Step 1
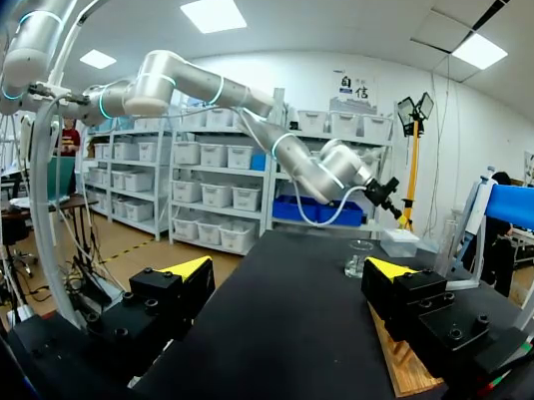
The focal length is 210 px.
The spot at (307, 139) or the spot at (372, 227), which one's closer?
the spot at (372, 227)
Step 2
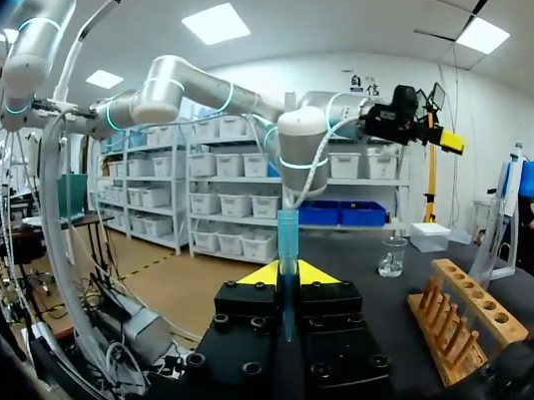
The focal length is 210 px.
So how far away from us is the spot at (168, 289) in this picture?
approximately 5.3 ft
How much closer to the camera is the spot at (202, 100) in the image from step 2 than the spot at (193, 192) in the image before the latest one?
5.5 ft
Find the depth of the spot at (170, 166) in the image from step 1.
approximately 7.3 ft
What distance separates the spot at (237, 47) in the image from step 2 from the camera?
approximately 7.2 ft
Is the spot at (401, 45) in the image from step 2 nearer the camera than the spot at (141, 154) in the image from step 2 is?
yep
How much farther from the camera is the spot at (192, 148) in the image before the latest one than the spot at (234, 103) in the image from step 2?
4.9 ft
